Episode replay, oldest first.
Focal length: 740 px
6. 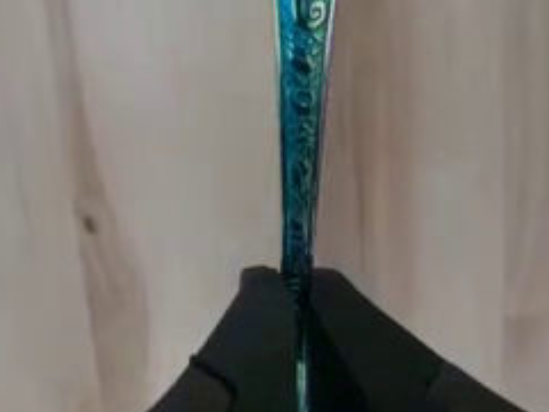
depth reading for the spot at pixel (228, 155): 15.7 centimetres
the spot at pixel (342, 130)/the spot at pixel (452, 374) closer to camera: the spot at pixel (452, 374)
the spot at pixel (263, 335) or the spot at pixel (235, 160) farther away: the spot at pixel (235, 160)
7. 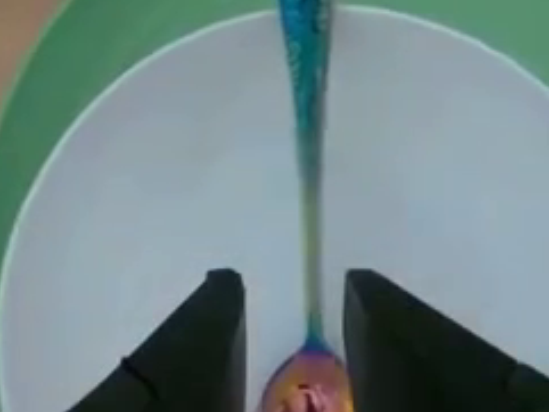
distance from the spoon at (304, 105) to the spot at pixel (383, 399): 12.7 centimetres
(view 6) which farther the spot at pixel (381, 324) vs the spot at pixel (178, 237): the spot at pixel (178, 237)
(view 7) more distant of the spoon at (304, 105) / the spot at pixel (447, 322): the spoon at (304, 105)
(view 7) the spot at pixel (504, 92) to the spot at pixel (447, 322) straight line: 11.6 centimetres
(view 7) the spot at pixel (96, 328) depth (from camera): 19.4 centimetres
